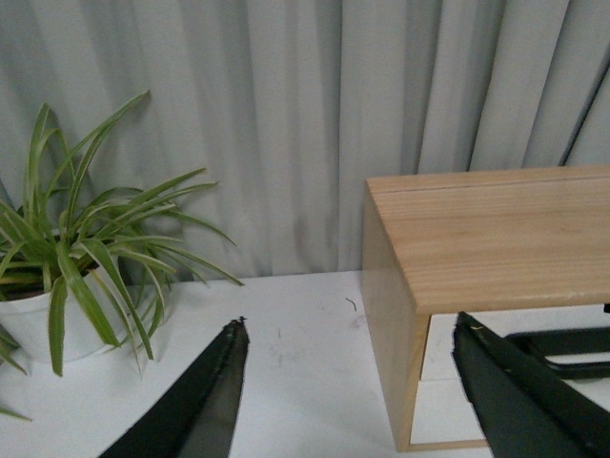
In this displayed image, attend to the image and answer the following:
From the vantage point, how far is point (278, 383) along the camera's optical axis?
48.4 cm

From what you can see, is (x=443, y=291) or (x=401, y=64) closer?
(x=443, y=291)

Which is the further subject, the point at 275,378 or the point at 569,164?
the point at 569,164

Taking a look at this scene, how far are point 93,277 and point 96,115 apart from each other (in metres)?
0.216

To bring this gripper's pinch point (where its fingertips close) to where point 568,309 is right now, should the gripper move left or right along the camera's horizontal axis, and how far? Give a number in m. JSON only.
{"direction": "right", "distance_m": 0.203}

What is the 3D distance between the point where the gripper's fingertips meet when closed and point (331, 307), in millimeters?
510

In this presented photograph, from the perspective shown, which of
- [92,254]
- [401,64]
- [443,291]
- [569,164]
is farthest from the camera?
[569,164]

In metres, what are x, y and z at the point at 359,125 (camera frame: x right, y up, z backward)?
(0.075, 0.148, -0.518)

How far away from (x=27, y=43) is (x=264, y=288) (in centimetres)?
46.7

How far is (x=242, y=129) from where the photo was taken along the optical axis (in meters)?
0.539

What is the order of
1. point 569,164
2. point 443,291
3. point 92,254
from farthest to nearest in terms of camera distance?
point 569,164
point 92,254
point 443,291

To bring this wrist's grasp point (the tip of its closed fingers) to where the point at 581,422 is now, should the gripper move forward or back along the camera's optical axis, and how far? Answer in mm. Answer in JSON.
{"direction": "back", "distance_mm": 39}

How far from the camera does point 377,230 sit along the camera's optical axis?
0.435m

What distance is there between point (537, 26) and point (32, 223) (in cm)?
66.7

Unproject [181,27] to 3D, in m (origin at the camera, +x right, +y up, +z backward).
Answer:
(-0.149, 0.250, -0.455)

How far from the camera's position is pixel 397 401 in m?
0.383

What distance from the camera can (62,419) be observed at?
452 millimetres

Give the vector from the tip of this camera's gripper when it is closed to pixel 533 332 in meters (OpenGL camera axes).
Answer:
(0.180, -0.060, -0.210)

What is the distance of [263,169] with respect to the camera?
1.825ft

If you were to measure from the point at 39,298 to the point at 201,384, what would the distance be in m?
0.476

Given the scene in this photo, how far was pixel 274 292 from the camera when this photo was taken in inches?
25.21

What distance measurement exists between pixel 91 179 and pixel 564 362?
0.611 m

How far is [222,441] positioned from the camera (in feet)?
0.265

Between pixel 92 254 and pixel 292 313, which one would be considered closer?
pixel 92 254

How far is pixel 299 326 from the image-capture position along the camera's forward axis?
0.569m

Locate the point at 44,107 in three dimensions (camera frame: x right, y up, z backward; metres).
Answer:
(-0.351, 0.171, -0.507)

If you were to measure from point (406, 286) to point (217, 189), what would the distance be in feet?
1.168
